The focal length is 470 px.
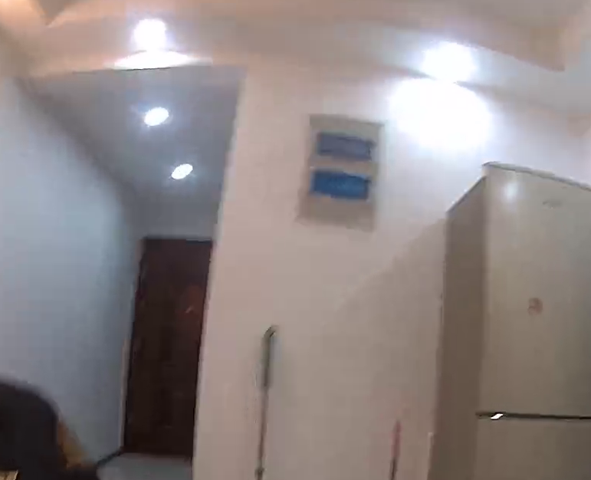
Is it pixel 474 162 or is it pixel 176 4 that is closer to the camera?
pixel 176 4

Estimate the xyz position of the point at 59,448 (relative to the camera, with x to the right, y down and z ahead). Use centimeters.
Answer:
(-80.4, 63.4, 131.2)

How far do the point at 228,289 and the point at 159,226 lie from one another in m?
3.05

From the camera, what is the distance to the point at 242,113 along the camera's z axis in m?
2.10

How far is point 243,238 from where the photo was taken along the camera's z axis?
193.4 centimetres

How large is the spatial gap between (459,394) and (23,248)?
2450 millimetres

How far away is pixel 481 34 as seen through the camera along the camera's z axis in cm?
187.2

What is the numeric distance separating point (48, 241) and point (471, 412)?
2.67 metres

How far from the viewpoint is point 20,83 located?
2.21 m

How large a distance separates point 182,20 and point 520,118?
1654 mm

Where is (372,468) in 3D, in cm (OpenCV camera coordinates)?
(30.0, 88.4, 166.2)

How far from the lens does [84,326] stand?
339.0 cm

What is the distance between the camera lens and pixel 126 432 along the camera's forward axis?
4123 mm

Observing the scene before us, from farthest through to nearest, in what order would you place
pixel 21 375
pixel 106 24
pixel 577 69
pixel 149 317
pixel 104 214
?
pixel 149 317, pixel 104 214, pixel 21 375, pixel 106 24, pixel 577 69

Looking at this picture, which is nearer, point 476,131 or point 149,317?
point 476,131

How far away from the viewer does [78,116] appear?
110.98 inches

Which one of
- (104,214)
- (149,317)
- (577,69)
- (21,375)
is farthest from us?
(149,317)

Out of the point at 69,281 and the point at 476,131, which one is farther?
the point at 69,281

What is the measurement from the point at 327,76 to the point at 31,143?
1.71 metres

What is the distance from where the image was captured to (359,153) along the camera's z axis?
2036mm

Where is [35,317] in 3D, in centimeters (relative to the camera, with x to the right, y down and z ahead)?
(-164.6, 38.8, 263.3)

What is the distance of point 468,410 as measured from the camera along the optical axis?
1.36 m

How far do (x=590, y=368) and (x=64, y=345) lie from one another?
3177 millimetres
